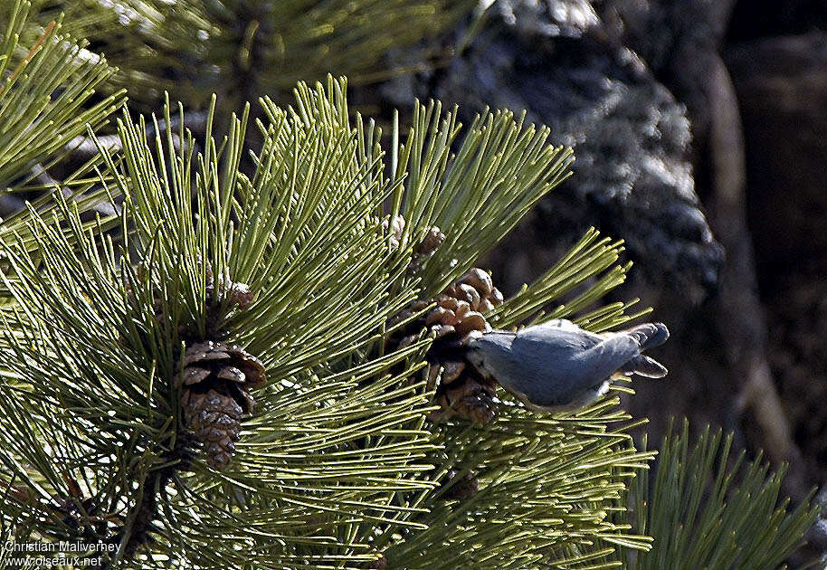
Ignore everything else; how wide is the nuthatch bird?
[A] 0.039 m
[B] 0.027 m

A

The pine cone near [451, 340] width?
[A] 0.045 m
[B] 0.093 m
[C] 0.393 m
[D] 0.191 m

A

